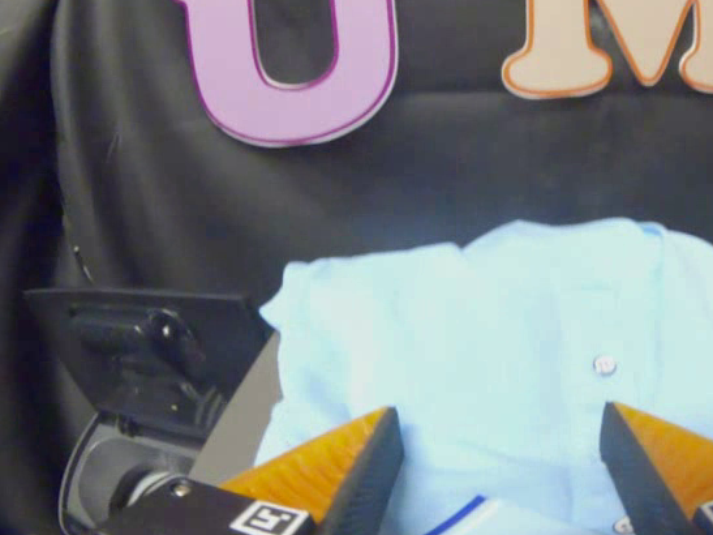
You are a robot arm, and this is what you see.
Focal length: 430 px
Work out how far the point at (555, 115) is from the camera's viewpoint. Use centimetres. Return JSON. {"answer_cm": 36.7}
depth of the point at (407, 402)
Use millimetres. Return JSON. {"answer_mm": 159}
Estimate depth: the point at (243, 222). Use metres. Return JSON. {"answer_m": 0.552}
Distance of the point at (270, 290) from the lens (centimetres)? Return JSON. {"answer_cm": 59.7}
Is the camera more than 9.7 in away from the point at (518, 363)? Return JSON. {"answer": false}
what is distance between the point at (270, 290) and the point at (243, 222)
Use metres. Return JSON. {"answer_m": 0.114}
